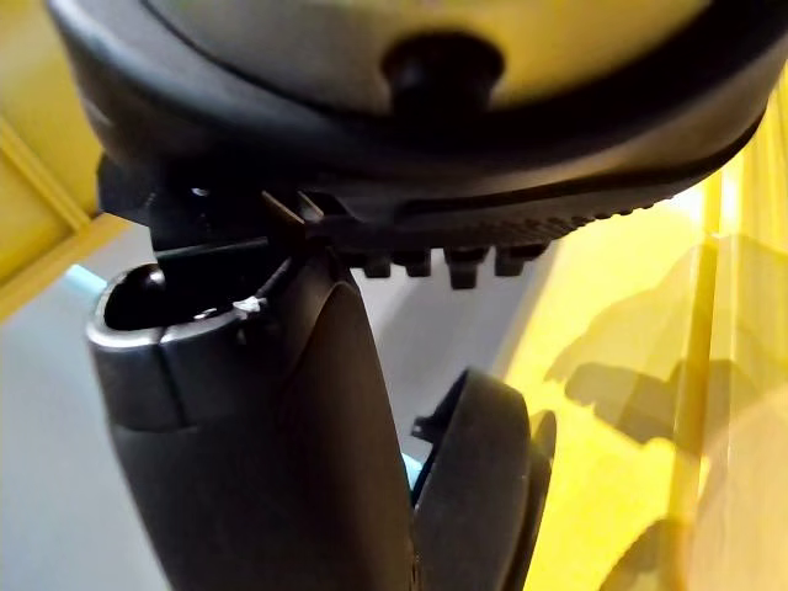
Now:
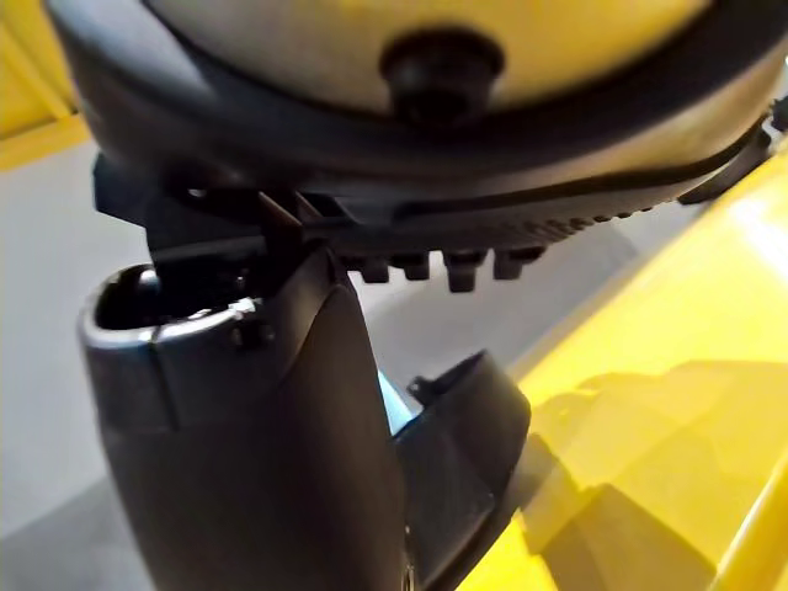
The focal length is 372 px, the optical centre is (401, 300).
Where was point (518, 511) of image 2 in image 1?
[555, 457]
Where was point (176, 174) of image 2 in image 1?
on the gripper
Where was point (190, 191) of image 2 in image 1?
on the gripper
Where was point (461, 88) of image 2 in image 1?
on the gripper
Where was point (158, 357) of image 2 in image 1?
on the gripper
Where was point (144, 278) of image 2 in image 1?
on the gripper
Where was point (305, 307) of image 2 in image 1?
on the gripper
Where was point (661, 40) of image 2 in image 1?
on the gripper
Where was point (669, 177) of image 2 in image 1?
on the gripper
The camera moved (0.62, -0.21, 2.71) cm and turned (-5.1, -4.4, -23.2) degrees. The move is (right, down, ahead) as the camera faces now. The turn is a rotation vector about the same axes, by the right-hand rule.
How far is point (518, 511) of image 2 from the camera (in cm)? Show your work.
Same point in image 1: (555, 457)
Lens distortion: small
With the camera's turn undone = (555, 457) rotated by (5.1, 4.4, 23.2) degrees = (514, 476)
Shift in y = 476 - 511 = -35 px
Pixels from centre = 476 - 300 = 176 px
Depth = (focal length * move down - pixels from centre * move ahead) / shift = (372 * (-0.21) - 176 * 2.71) / (-35) = (-78.12 - 476.96) / (-35) = -555.08 / (-35) = 15.9 cm
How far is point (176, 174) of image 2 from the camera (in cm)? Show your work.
Same point in image 1: it moves with the camera, so can't triangulate
Depth by eye: about 6.0 cm
